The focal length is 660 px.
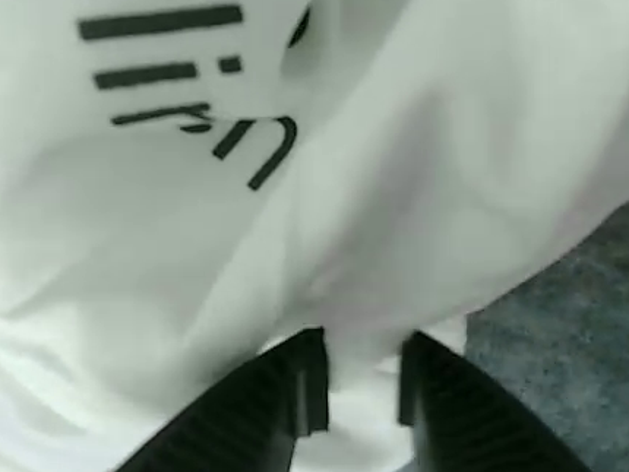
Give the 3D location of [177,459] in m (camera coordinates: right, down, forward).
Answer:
(-0.019, 0.032, 0.096)

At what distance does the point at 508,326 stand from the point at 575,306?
0.015 metres

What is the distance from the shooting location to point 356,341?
0.127 metres

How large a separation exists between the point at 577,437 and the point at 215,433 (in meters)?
0.093

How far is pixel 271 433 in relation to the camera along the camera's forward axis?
103 mm

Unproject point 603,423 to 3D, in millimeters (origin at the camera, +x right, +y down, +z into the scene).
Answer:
(67, 43, 149)

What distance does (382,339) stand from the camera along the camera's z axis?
127mm

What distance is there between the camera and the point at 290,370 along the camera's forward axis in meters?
0.118

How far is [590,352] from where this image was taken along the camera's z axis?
0.468ft

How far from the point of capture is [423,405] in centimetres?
10.7

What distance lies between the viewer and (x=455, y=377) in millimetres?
114

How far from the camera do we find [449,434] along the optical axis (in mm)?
99

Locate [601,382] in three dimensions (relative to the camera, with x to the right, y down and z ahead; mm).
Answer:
(65, 33, 145)

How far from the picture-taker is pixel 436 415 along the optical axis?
0.339 ft

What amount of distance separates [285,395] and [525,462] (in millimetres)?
41
